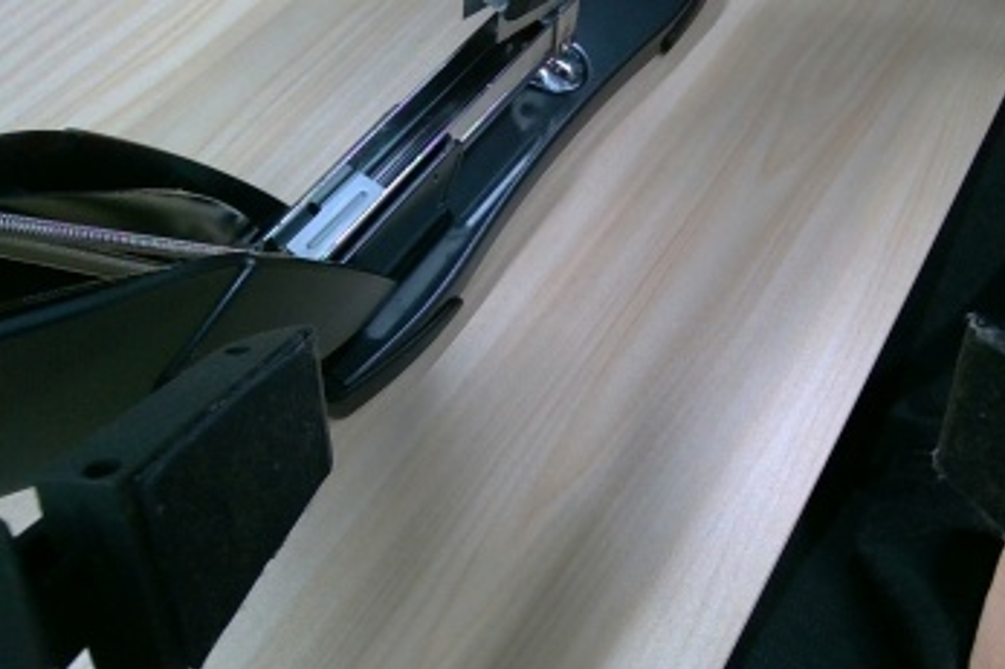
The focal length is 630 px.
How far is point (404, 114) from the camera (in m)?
0.17
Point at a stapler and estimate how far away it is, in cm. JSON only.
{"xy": [192, 302], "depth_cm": 10.4}
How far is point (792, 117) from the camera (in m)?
0.24
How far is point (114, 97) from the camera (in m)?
0.21
